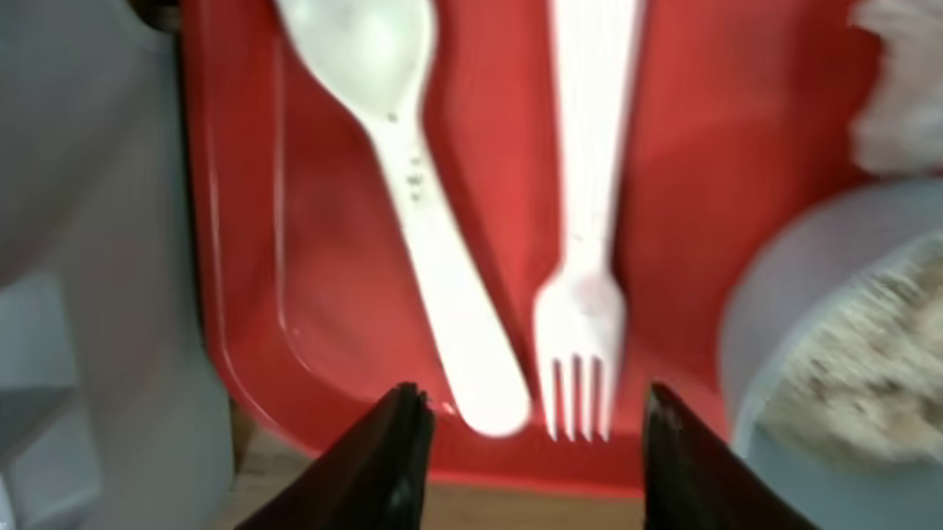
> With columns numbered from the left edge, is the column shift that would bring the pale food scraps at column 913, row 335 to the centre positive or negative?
Negative
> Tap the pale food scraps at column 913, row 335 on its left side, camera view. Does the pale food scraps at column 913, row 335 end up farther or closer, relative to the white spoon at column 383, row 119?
Farther
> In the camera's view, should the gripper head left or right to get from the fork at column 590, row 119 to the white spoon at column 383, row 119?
Left
